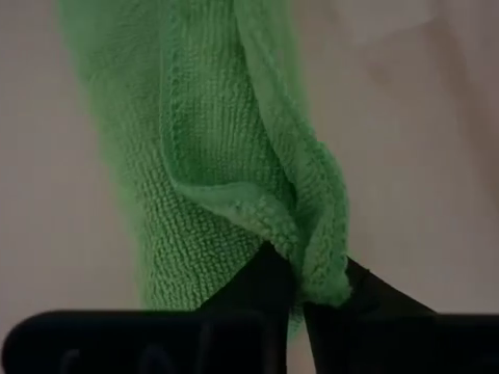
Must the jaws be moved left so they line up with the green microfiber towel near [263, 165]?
Yes

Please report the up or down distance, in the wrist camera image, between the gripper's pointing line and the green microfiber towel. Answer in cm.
2.4 cm up

